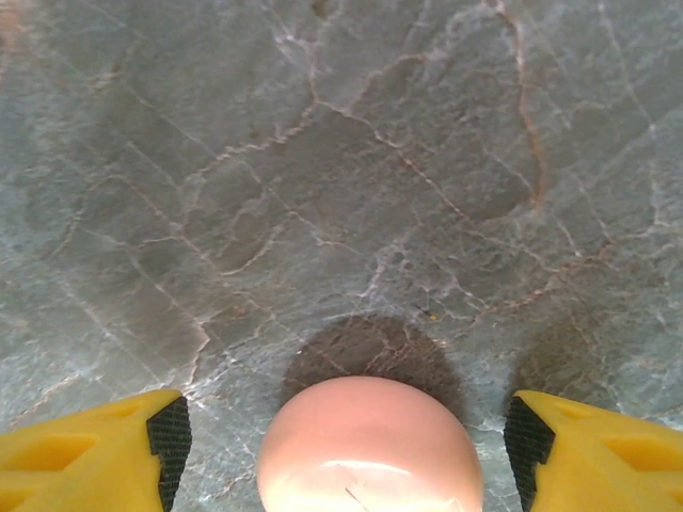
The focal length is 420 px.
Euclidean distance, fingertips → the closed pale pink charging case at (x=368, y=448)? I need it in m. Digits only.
0.013
